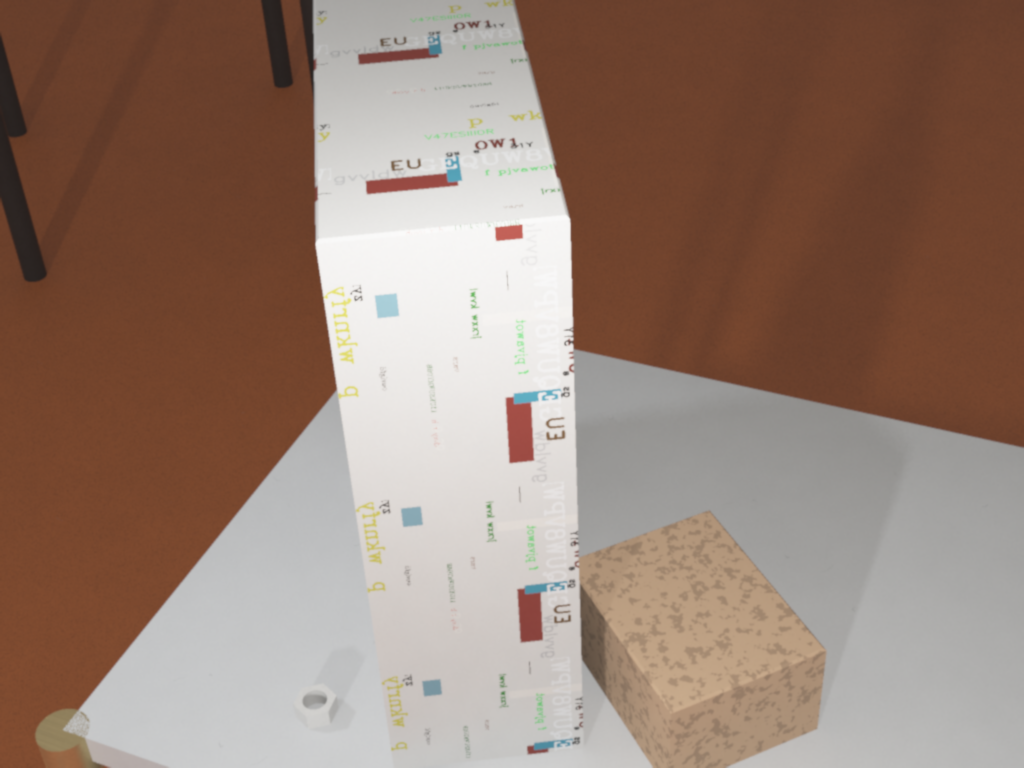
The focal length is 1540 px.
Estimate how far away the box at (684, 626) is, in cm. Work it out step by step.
Real size ≈ 8.2 cm
Edge pixels: (628, 540), (766, 749)
Size in pixels = sqrt((766 - 628)^2 + (749 - 540)^2) = 250 px
Distance = focal length * real size / size in pixels = 1540 * 8.2 / 250 = 50.5 cm
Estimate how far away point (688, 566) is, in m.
0.516
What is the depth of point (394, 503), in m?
0.432
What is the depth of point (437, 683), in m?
0.480
